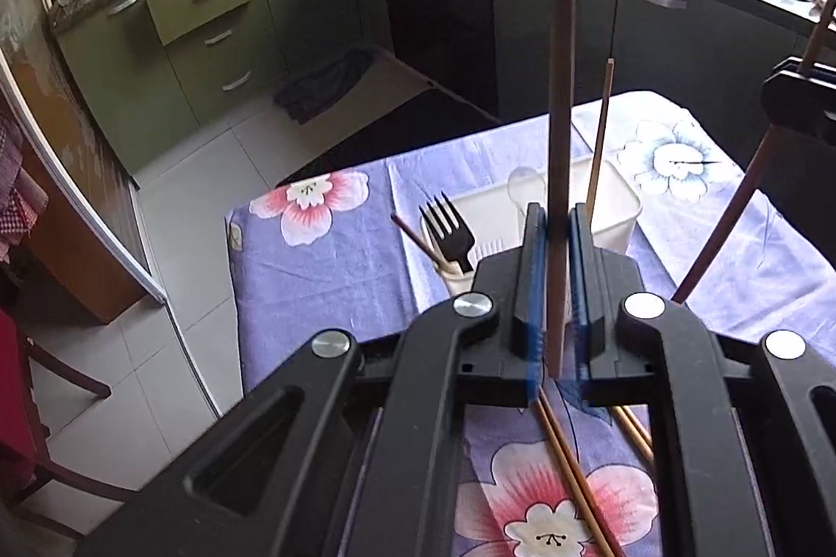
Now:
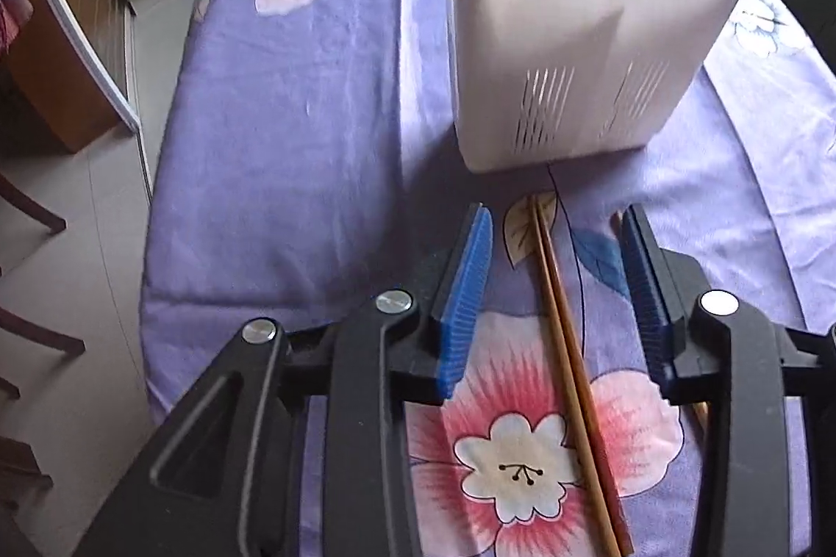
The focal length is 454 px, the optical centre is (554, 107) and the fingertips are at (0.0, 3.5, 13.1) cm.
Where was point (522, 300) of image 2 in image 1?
[531, 434]
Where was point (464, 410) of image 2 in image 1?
[506, 506]
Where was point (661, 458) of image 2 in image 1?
[646, 517]
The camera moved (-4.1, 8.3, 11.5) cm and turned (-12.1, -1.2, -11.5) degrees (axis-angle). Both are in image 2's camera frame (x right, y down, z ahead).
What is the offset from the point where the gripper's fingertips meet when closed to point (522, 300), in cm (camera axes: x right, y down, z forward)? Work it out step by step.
In image 1: (531, 434)
Lens distortion: too large to triangulate
Estimated depth ≈ 23.4 cm
Right of the camera ≈ -1.8 cm
Down from the camera ≈ 10.7 cm
Offset = (right, down, depth) − fingertips = (-1.8, 10.7, 23.4) − (0.0, 3.5, 13.1) = (-1.8, 7.2, 10.3) cm
Between the fingers? no
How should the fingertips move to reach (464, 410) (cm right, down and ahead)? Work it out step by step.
In image 1: (506, 506)
Lens distortion: too large to triangulate
Estimated depth ≈ 19.1 cm
Right of the camera ≈ -4.6 cm
Down from the camera ≈ 15.5 cm
Offset = (right, down, depth) − fingertips = (-4.6, 15.5, 19.1) − (0.0, 3.5, 13.1) = (-4.6, 12.0, 6.0) cm
Between the fingers? no
